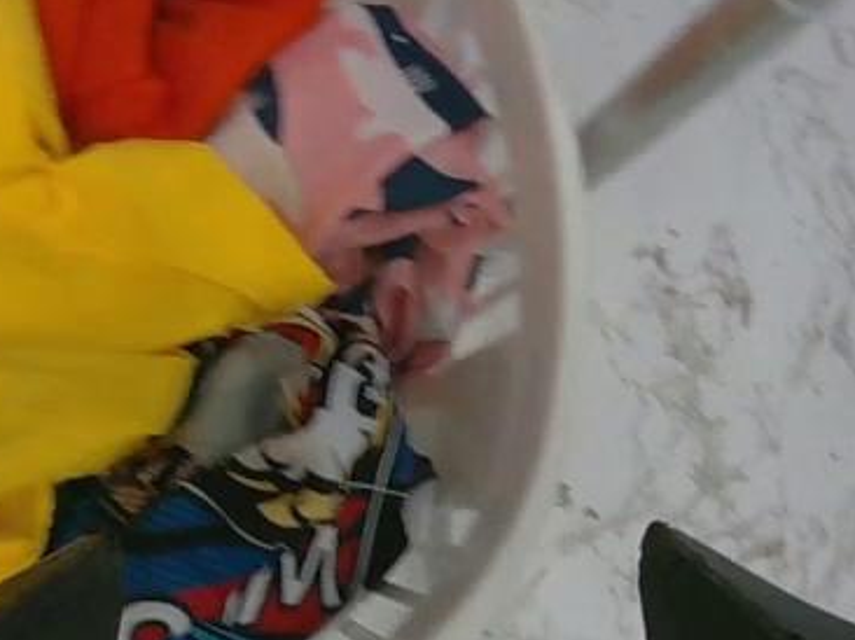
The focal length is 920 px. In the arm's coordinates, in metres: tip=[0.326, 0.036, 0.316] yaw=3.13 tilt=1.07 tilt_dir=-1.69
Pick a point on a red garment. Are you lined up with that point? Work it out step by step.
Red garment: pixel (155, 47)
Spot straight below the gripper: (287, 580)
Gap right in the image ≈ -0.052 m
Gap up in the image ≈ 0.198 m
Image right, in the arm's axes = (cos(yaw), sin(yaw)) = (cos(3.13), sin(3.13)) = (-1.000, 0.012)
Image up, in the arm's axes = (-sin(yaw), cos(yaw)) = (-0.012, -1.000)
Move = gap right × image right + gap up × image up = -0.052 × (-1.000, 0.012) + 0.198 × (-0.012, -1.000) = (0.050, -0.199) m
New position = tip + move = (0.326, 0.036) + (0.050, -0.199) = (0.376, -0.163) m
Length of the move = √(0.050² + (-0.199)²) = 0.205 m
Lined up (within 0.02 m)? 0.205 ≥ 0.02, so no
